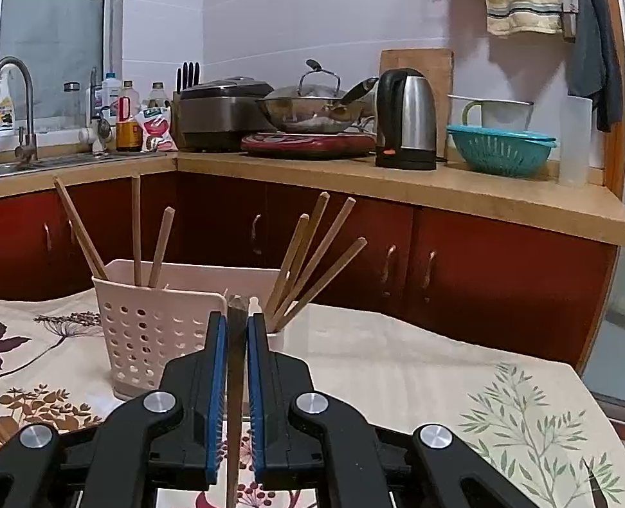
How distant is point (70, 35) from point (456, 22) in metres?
1.548

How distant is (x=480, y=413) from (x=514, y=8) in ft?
3.287

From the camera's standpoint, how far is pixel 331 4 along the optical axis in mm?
1250

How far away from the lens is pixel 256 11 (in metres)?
1.447

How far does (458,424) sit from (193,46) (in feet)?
6.064

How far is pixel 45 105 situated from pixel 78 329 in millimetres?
1316

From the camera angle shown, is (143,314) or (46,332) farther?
(46,332)

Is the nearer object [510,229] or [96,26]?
[510,229]

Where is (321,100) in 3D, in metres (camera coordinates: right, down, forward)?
(0.033, -0.402, 0.996)

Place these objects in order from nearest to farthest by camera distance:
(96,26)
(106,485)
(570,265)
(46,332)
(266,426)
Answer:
(106,485)
(266,426)
(46,332)
(570,265)
(96,26)

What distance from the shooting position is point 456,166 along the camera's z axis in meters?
1.000

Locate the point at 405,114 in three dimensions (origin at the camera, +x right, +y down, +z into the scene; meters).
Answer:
(0.213, -0.299, 0.821)

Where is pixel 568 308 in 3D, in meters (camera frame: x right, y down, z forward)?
(0.445, 0.099, 0.572)

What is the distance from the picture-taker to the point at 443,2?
1025mm

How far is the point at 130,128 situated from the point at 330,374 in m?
1.207

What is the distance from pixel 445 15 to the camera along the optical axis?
1.040 metres

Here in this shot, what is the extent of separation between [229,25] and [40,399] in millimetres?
1704

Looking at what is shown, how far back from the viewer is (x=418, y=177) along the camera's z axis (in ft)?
2.464

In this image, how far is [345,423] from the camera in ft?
0.252

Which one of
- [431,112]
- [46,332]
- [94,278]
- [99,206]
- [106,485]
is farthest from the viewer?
[99,206]

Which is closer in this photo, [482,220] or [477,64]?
[482,220]

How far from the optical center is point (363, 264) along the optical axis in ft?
2.594

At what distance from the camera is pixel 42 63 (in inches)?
48.45
